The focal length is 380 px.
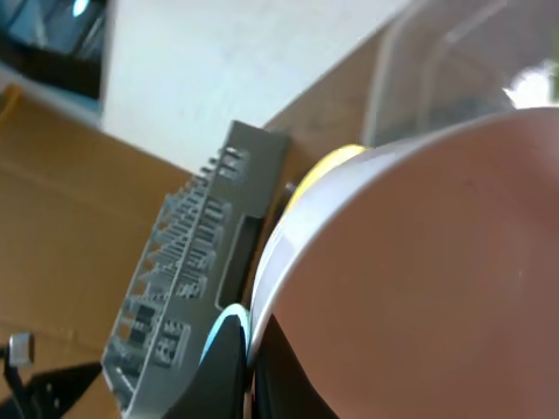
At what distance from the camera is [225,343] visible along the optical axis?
7.8 centimetres

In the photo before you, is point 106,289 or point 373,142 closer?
point 373,142

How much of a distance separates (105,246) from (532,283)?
43.68 inches

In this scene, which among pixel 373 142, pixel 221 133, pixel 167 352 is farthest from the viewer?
pixel 221 133

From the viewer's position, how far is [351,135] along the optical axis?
1.524 feet

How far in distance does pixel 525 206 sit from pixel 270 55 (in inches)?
21.96

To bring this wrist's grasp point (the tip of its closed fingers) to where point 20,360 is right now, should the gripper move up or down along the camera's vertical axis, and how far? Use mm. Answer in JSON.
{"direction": "down", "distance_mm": 175}

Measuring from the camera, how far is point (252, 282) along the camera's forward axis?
21.63 inches

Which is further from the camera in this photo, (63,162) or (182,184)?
(182,184)

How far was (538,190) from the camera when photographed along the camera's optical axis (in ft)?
0.40

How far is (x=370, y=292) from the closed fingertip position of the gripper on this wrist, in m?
0.06

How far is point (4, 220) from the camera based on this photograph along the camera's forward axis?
37.50 inches

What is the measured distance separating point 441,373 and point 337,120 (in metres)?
0.41

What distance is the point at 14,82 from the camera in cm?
101.6

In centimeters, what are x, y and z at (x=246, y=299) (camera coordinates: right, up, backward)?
(-4.9, -13.0, -54.2)

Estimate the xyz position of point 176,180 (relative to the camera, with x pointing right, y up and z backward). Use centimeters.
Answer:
(-33.3, 9.2, -119.1)

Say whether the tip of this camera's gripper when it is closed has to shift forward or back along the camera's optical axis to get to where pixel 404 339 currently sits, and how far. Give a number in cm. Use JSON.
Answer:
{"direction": "forward", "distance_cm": 4.8}

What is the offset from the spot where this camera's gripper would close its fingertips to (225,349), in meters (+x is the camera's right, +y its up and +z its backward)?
(-0.001, 0.006, 0.019)

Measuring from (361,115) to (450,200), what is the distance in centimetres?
35.7

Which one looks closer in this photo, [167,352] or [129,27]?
[167,352]

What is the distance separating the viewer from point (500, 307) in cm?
14.2

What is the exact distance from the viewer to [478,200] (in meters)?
0.13

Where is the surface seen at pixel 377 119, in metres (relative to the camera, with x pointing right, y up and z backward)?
(0.056, 0.052, -0.223)

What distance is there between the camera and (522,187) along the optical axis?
123 millimetres

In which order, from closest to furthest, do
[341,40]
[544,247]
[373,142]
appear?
[544,247], [373,142], [341,40]

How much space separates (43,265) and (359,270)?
109.9cm

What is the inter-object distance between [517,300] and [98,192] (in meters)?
1.13
